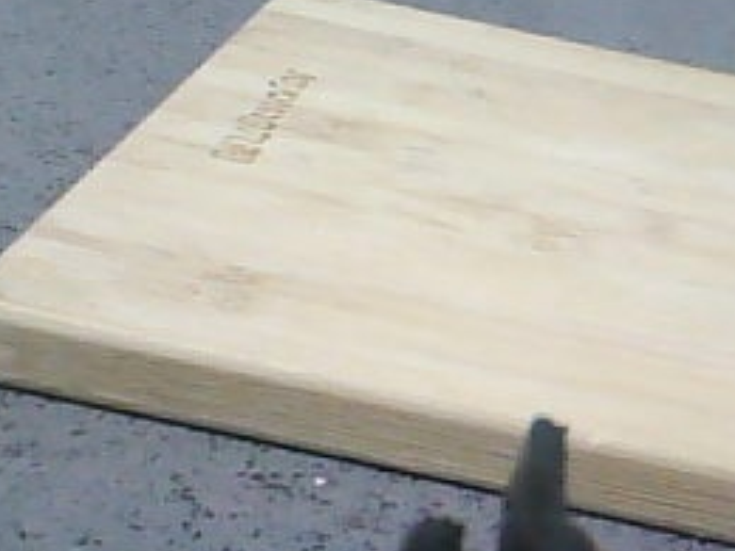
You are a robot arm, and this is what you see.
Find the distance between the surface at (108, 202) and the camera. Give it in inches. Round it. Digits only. 12
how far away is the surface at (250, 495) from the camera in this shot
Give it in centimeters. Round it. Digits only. 25
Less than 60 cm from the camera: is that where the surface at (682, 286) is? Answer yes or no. Yes.
